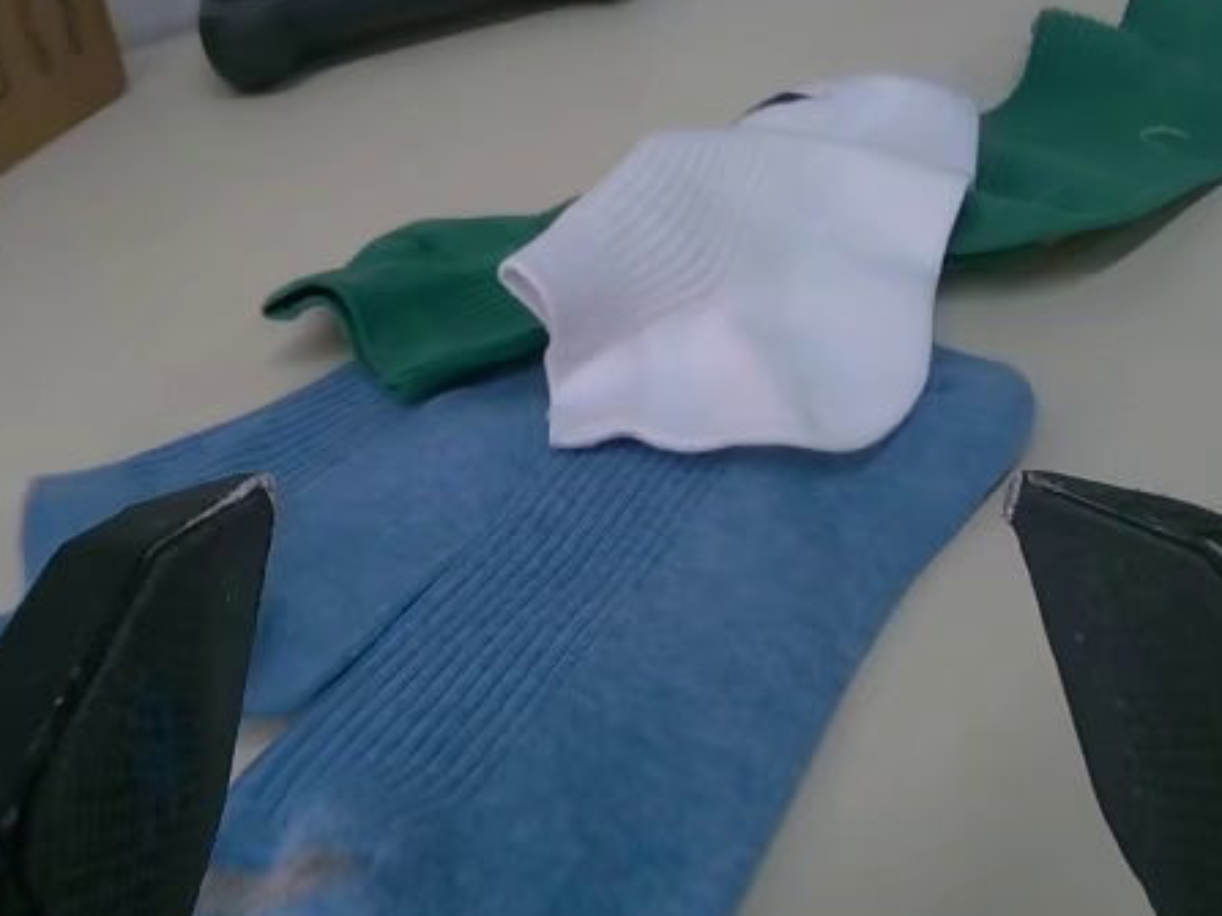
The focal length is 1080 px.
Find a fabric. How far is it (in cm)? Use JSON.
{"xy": [734, 293], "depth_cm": 24.0}
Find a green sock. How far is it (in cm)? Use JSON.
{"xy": [1135, 116], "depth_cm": 31.8}
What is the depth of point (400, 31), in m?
0.516
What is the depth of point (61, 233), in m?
0.380
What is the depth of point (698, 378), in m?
0.223
